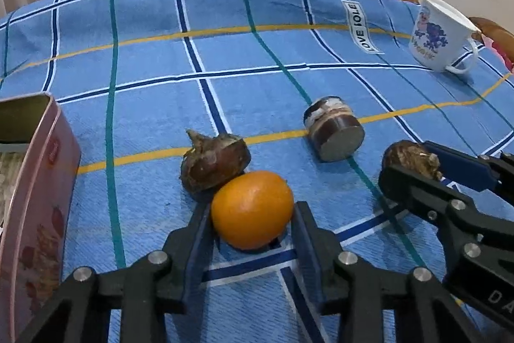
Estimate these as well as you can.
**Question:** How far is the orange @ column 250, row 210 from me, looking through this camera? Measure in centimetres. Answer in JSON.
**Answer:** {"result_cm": 10.5}

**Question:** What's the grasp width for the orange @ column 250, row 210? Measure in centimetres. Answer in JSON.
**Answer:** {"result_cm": 3.8}

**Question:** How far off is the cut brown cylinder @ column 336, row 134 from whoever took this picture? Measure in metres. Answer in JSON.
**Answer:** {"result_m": 0.150}

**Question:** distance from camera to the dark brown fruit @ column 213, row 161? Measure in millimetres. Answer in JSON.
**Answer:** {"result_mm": 121}

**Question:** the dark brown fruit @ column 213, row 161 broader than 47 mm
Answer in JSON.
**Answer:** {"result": false}

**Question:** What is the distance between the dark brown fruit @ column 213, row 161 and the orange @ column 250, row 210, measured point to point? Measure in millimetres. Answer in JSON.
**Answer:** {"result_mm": 31}

